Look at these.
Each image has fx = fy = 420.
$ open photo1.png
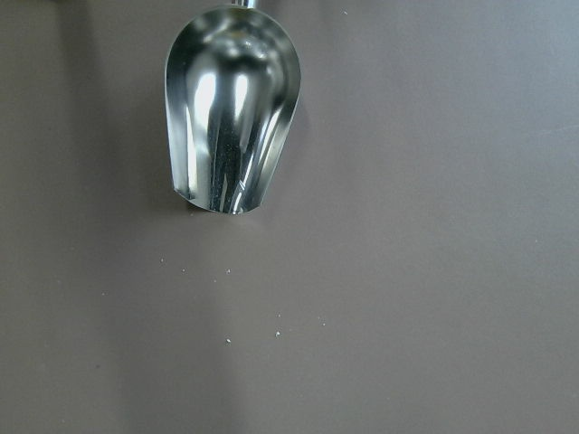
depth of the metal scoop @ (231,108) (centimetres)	31.1
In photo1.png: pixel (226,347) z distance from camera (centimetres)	33.4
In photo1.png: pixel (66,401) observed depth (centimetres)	33.2
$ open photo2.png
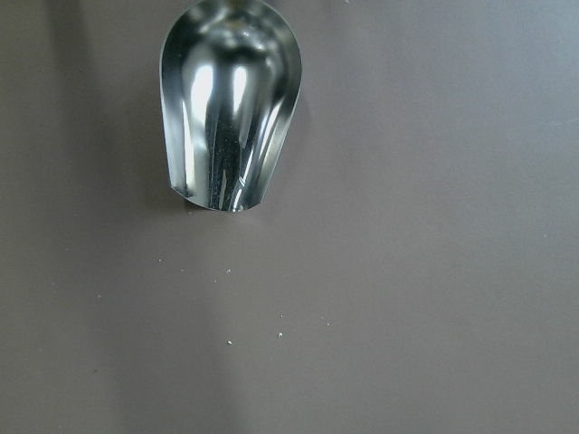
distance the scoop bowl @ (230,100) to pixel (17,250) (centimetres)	20.1
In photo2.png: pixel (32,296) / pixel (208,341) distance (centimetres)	14.0
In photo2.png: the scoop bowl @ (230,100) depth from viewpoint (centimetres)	29.9
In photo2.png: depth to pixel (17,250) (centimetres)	32.1
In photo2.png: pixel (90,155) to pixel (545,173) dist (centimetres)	35.2
